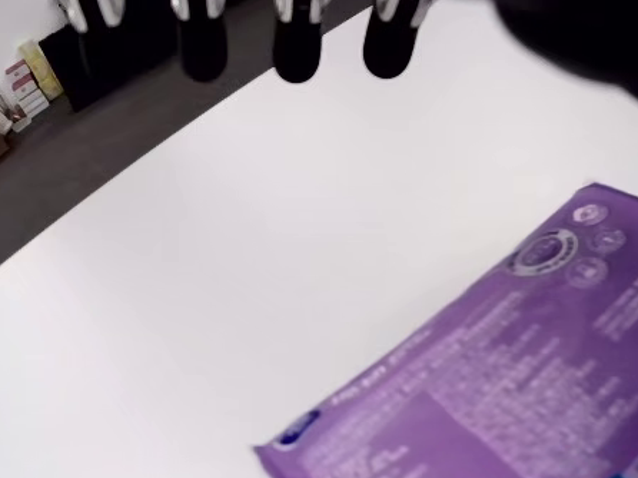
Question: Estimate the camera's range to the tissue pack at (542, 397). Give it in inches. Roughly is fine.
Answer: 4 in

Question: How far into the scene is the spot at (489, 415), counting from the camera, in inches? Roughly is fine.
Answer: 4 in

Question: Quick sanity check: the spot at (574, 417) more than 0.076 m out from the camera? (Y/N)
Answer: Y

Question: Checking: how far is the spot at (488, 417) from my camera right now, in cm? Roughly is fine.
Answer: 11 cm

